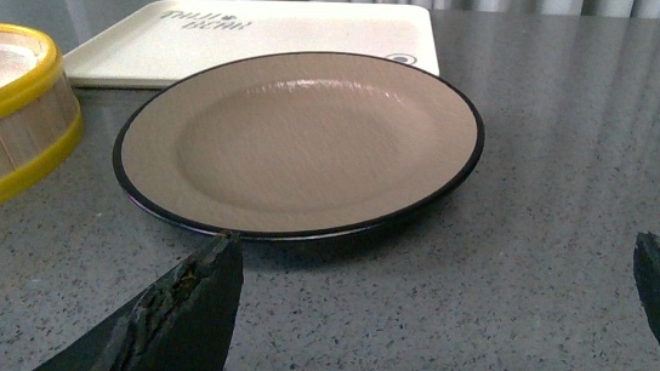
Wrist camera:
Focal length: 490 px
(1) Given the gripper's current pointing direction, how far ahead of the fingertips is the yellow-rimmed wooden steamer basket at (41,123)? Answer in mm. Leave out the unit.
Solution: 210
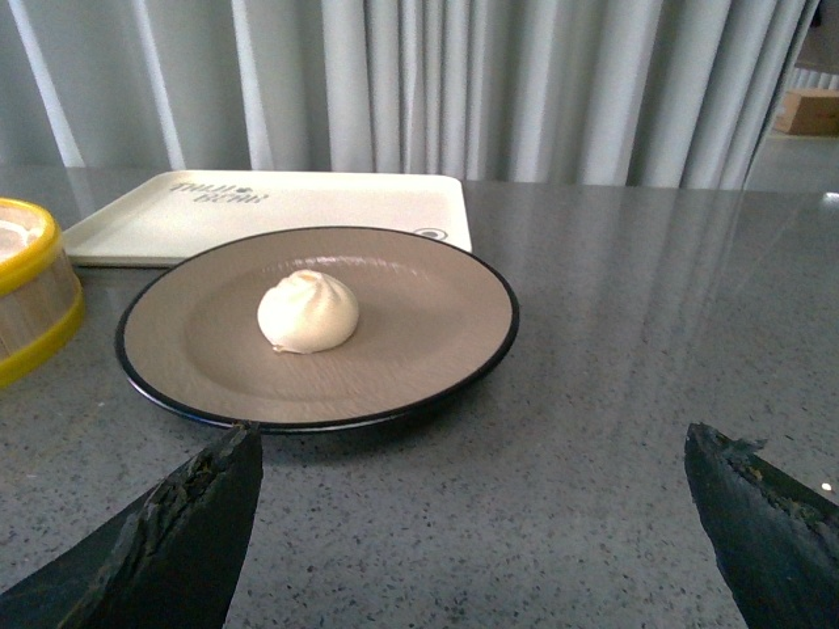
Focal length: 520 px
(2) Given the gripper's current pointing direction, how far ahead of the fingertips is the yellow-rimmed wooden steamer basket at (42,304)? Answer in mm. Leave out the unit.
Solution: 210
